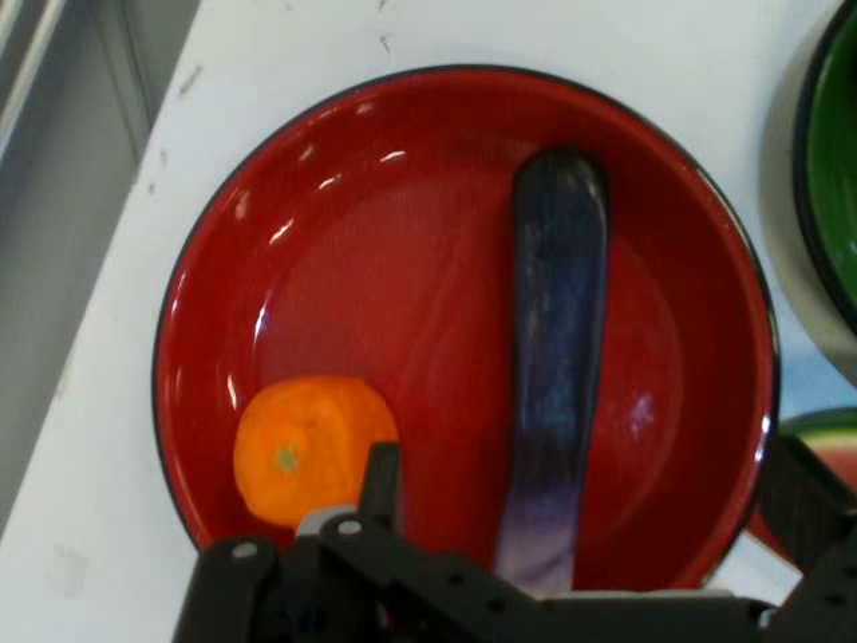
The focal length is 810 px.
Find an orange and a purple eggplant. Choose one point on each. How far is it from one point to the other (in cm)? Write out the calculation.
Orange: at (296, 454), depth ≈ 30.2 cm
Purple eggplant: at (556, 335), depth ≈ 30.4 cm
Difference across the image ≈ 10.7 cm
Depth difference = 30.4 - 30.2 = 0.2 cm
Straight-line distance = sqrt(difference across the image^2 + depth difference^2) = sqrt(10.7^2 + 0.2^2) = 10.7 cm
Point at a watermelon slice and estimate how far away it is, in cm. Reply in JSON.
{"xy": [826, 437], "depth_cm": 28.4}
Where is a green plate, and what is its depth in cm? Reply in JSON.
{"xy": [837, 201], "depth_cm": 31.5}
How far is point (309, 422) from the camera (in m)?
0.303
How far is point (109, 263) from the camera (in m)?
0.392
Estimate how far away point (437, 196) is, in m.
0.363
